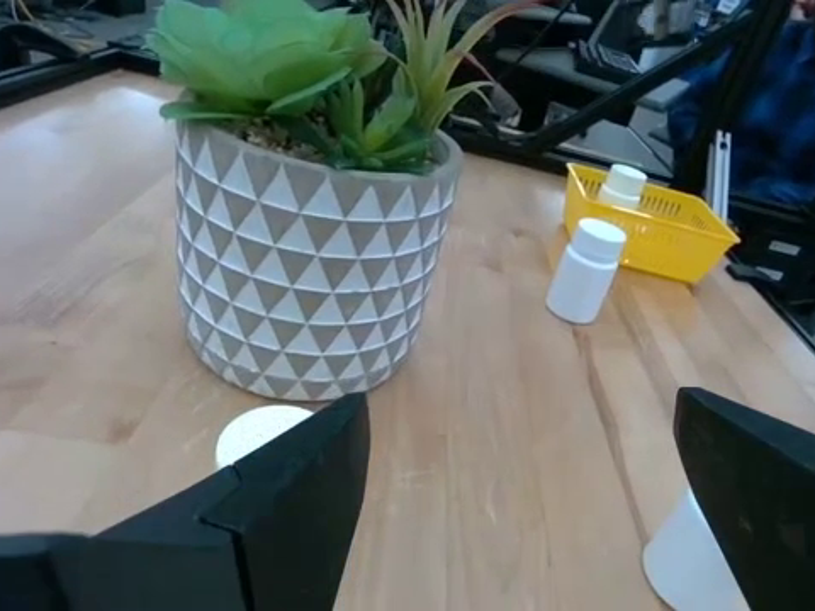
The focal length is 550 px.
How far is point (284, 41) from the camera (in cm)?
21.1
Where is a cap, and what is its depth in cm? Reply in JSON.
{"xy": [596, 243], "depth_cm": 38.3}
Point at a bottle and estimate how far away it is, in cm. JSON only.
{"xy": [583, 280], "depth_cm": 39.5}
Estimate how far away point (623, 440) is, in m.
0.311
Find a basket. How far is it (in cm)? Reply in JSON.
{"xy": [680, 240], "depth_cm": 49.2}
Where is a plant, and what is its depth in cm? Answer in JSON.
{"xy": [281, 61], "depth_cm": 21.0}
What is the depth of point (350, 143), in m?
0.231
